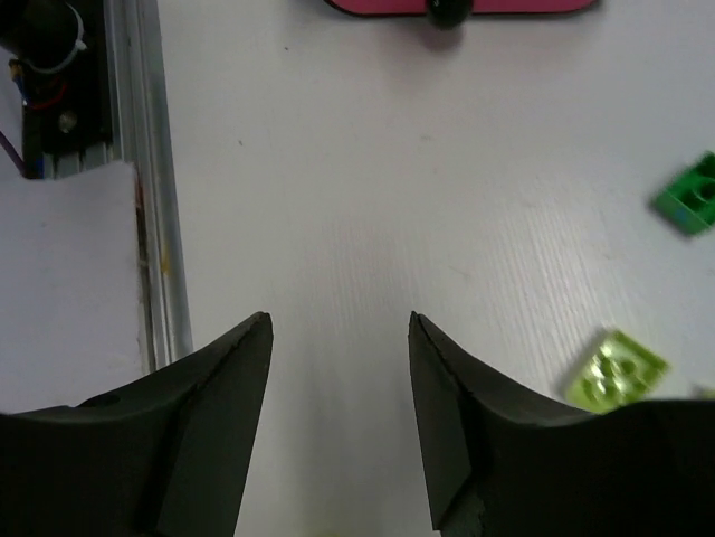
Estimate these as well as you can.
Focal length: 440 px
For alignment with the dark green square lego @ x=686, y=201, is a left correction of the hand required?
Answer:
Nope
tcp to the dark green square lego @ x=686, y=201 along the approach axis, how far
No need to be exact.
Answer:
That'd be 10 cm.
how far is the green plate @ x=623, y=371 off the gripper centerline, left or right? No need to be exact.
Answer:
Approximately 15 cm to the right.
